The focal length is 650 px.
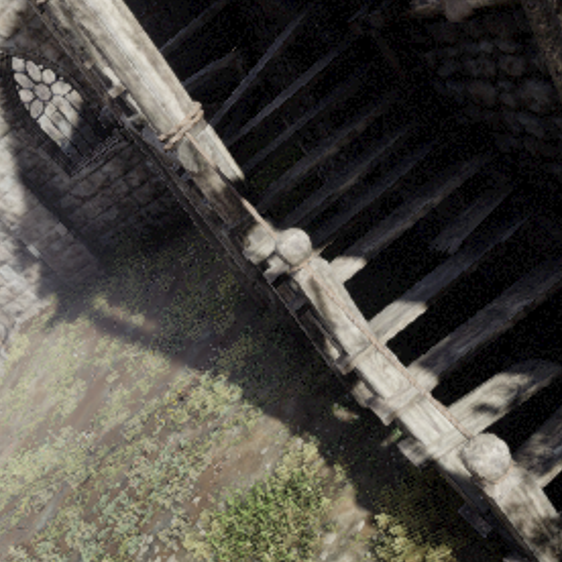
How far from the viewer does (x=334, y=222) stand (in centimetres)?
618

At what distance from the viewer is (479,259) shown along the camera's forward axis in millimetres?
5573

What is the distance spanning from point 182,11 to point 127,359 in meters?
7.62

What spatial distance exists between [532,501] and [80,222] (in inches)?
640

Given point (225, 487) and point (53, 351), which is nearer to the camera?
point (225, 487)

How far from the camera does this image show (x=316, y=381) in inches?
350

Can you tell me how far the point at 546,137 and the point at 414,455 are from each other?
2665mm

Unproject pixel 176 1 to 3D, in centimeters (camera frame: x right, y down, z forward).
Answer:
(-151, -400, 1017)

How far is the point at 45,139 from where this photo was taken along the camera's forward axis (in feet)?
57.3

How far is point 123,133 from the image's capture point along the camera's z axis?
55.8ft

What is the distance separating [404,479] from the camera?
6.63 m

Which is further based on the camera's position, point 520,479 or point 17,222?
point 17,222

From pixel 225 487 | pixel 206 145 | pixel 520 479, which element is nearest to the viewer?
pixel 520 479

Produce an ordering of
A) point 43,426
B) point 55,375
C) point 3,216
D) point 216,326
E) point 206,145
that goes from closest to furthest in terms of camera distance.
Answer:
point 206,145 → point 216,326 → point 43,426 → point 55,375 → point 3,216

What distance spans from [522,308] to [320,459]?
3357 mm

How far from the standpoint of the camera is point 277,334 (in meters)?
10.6

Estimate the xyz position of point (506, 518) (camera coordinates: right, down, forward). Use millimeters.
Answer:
(1468, 1554, 4027)

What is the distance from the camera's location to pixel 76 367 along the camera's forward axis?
16.1 m

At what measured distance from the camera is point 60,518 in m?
10.3

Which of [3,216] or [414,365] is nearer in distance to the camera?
[414,365]

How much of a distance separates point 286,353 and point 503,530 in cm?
562

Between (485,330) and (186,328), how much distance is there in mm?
9281

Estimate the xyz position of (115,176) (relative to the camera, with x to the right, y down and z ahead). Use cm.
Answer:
(-428, -260, 1759)
